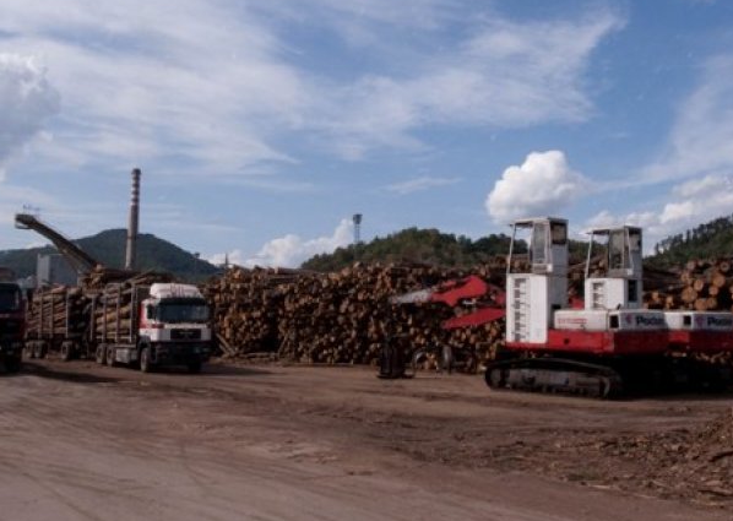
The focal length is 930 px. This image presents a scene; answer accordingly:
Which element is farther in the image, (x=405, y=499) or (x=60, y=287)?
(x=60, y=287)

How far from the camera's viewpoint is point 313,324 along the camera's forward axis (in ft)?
102

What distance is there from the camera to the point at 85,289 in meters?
35.7

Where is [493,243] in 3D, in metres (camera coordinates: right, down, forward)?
(8.02, -1.08, 58.73)

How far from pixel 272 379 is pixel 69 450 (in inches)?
513

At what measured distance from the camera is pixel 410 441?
40.8 feet

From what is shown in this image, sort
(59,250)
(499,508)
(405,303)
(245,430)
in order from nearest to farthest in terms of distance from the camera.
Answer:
(499,508)
(245,430)
(405,303)
(59,250)

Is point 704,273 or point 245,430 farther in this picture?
point 704,273

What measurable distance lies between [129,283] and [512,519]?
2472cm

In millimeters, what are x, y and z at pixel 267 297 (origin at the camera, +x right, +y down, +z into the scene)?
(-3493, 1302, 33216)

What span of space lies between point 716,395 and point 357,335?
1317cm

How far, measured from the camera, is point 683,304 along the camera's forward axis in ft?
69.1

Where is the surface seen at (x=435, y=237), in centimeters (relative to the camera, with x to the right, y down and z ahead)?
(454, -152, 6100)

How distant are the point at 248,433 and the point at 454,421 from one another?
134 inches

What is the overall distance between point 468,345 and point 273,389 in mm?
6499

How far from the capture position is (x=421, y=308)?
2723 cm

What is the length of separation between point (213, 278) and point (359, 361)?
10087 millimetres

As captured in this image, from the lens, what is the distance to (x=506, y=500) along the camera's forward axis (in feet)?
27.8

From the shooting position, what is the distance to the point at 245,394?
66.9ft

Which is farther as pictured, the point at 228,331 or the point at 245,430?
the point at 228,331

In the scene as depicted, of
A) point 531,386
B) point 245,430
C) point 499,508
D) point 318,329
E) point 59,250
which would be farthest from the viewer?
point 59,250

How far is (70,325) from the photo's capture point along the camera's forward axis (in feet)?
116

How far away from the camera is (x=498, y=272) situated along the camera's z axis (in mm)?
26595
